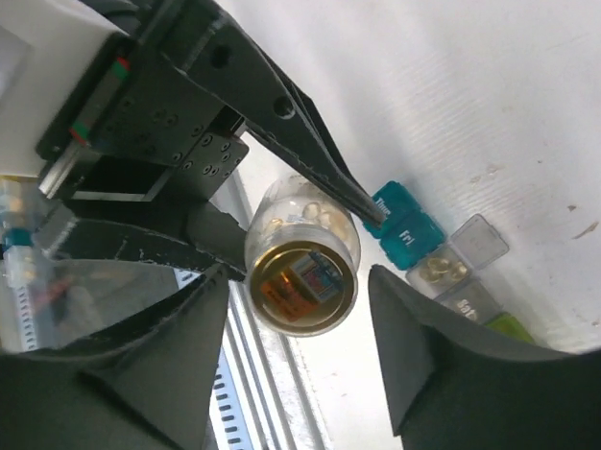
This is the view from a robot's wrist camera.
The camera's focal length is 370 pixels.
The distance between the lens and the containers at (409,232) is twenty-six centimetres.
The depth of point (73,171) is thirteen centimetres.
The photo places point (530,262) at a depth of twenty-four centimetres.
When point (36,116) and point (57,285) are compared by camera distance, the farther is point (57,285).
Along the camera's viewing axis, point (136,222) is fourteen centimetres out.
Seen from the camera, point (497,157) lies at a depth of twenty-six centimetres.
